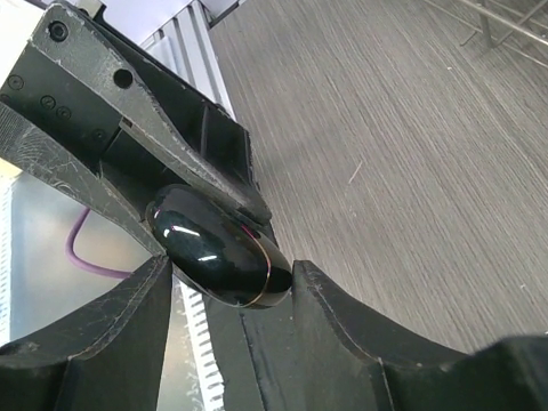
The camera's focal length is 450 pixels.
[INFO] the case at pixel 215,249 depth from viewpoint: 5.3 in.
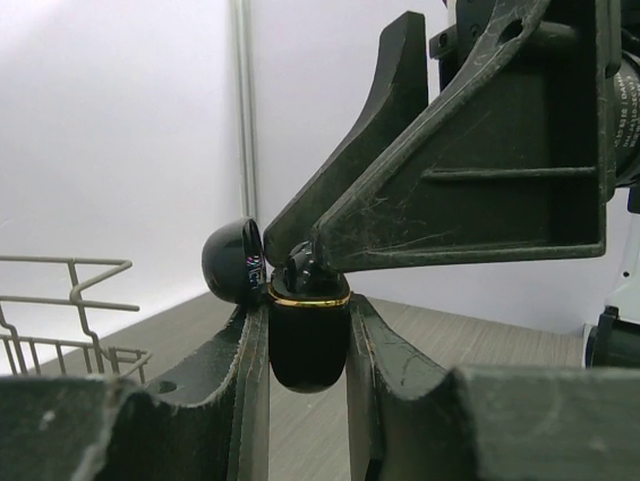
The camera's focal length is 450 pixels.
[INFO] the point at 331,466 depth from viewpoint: 17.8 in.
